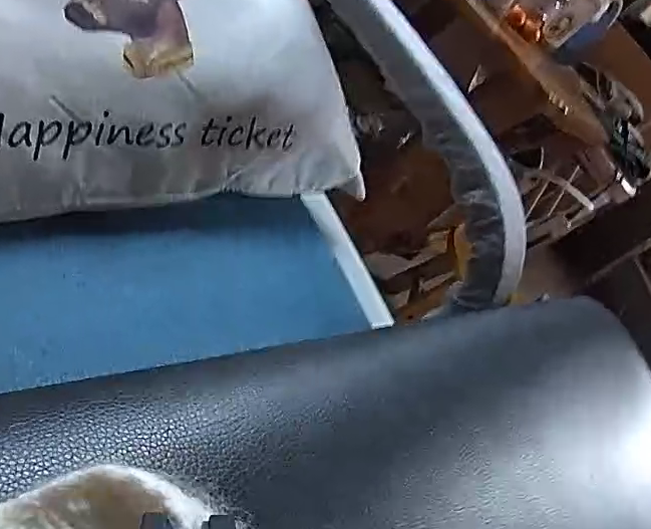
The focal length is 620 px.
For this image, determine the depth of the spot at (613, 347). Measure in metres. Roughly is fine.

It's roughly 0.50m from the lens.

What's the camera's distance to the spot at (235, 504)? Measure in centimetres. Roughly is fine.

It's roughly 16cm from the lens.

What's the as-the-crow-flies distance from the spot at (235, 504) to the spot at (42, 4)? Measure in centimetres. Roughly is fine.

Roughly 33cm.

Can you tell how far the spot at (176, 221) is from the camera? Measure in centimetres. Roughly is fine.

Looks like 48cm.

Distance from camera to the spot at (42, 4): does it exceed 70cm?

no

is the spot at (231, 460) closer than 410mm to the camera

yes

